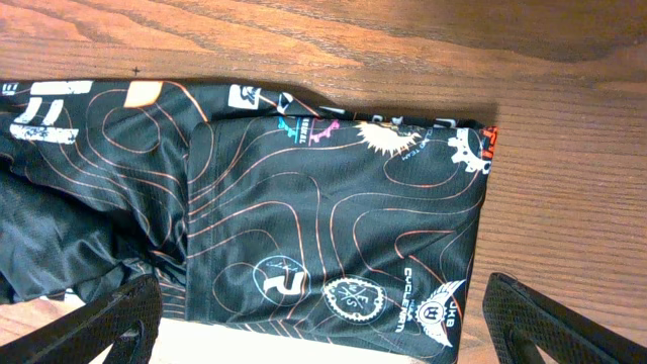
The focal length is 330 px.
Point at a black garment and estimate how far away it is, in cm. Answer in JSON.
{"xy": [293, 207], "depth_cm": 21.5}
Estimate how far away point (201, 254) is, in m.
0.23
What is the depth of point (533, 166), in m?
0.20
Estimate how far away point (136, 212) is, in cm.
23.6
